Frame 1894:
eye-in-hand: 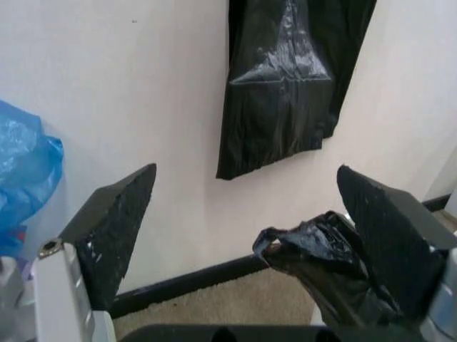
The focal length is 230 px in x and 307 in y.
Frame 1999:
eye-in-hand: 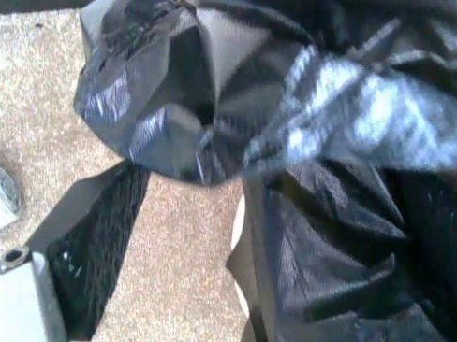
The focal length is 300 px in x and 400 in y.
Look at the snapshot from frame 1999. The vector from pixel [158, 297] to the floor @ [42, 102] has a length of twenty-three centimetres.
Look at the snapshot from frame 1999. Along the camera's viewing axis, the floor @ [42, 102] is thirty-nine centimetres out.
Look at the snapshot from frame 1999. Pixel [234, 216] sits forty centimetres from the camera.
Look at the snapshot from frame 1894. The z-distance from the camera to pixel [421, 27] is fifty-nine centimetres.
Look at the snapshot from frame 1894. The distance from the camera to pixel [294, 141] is fifty-one centimetres.
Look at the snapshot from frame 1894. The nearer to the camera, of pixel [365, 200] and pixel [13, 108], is pixel [365, 200].
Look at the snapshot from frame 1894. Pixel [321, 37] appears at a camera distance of forty-five centimetres.
